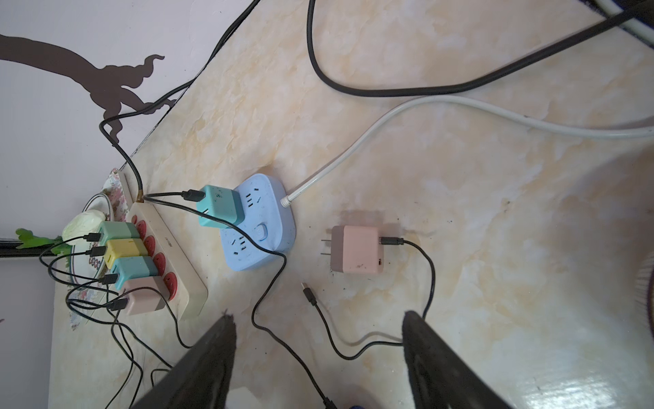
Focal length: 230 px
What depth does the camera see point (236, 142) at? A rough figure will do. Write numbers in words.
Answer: Thirty-seven centimetres.
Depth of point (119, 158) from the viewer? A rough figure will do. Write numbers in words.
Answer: Fifty-nine centimetres.
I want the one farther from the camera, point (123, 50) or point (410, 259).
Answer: Point (123, 50).
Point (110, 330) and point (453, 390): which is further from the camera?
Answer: Point (110, 330).
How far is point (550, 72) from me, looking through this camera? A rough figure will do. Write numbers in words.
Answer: Nineteen centimetres.
